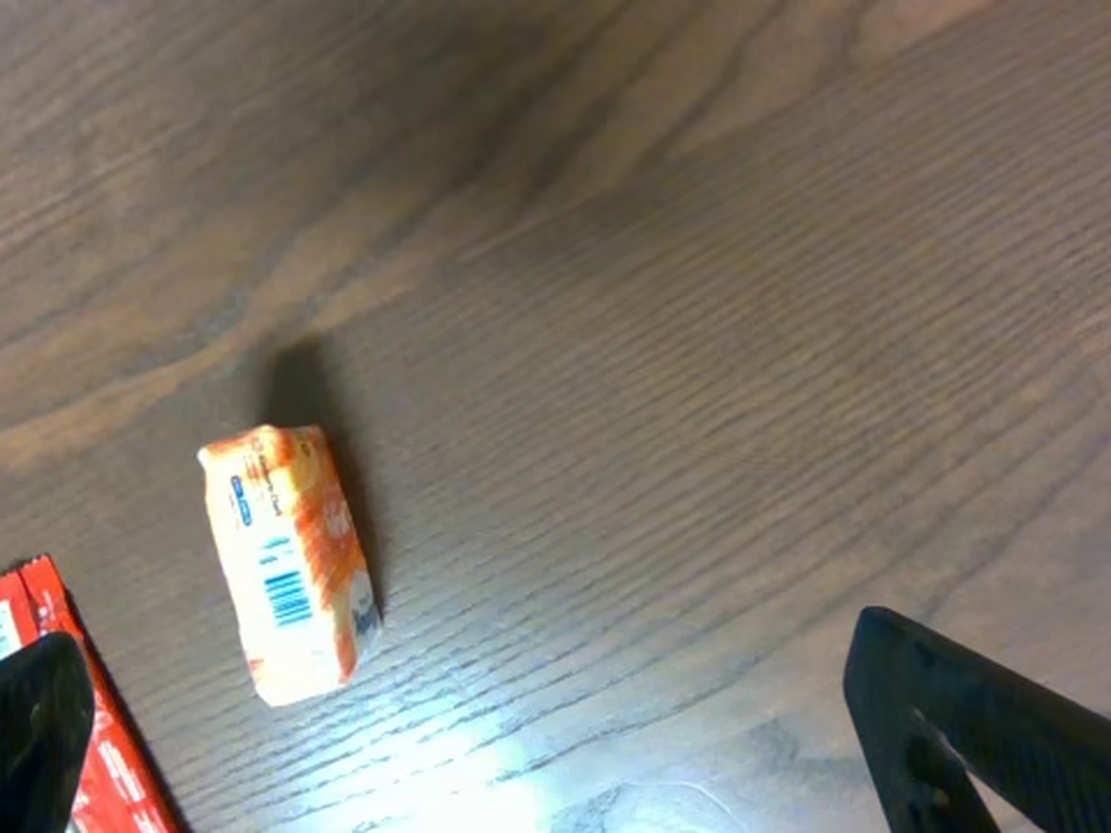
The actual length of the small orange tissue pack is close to seventy-four millimetres.
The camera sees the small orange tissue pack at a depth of two hundred four millimetres.
